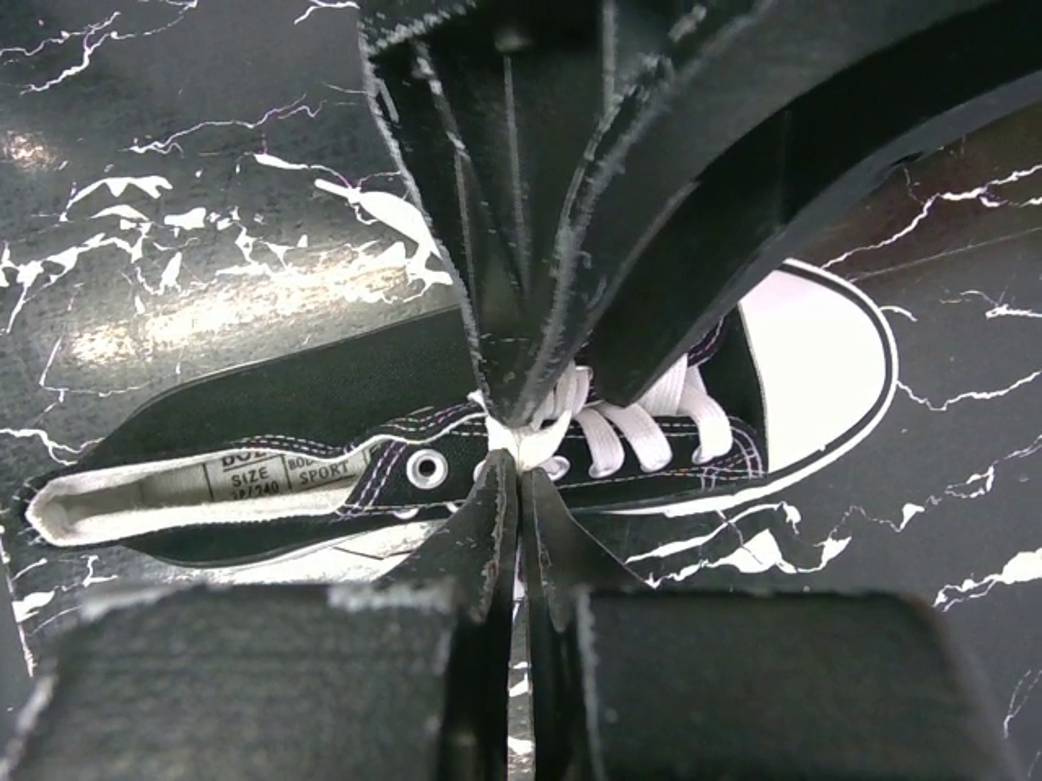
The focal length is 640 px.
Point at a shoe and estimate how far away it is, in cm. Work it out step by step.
Pixel: (233, 471)
Opposite edges: (26, 490), (896, 365)
Apparent size = √((896 − 26)² + (490 − 365)²) = 879 px
Real size ≈ 24.3 cm
Depth = focal length × real size / apparent size = 640 × 24.3 / 879 = 17.7 cm
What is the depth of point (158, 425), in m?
0.179
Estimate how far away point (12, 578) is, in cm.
21.5
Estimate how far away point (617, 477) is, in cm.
18.0
